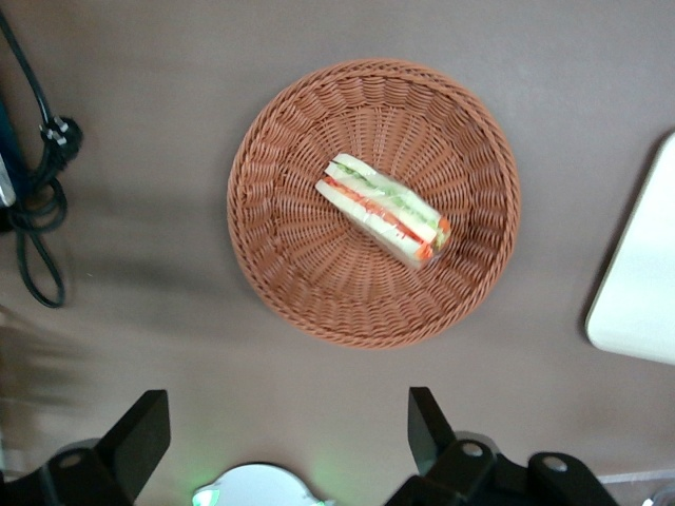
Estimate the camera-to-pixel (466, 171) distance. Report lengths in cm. 43.7 centimetres, roughly.
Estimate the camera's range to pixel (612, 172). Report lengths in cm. I'd say 44.5 centimetres.
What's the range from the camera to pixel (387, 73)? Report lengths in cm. Looks like 37.1 centimetres.
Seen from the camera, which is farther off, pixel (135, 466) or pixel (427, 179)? Pixel (427, 179), I'd say.
